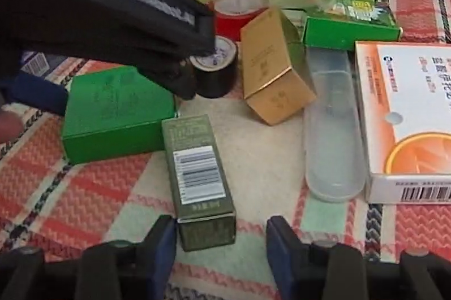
Which side of the image centre has room free of the orange-white medicine box near (433, 148), right or left?
left

Which way should the gripper drift, right or left, to steer clear of the orange-white medicine box near (433, 148)?
left

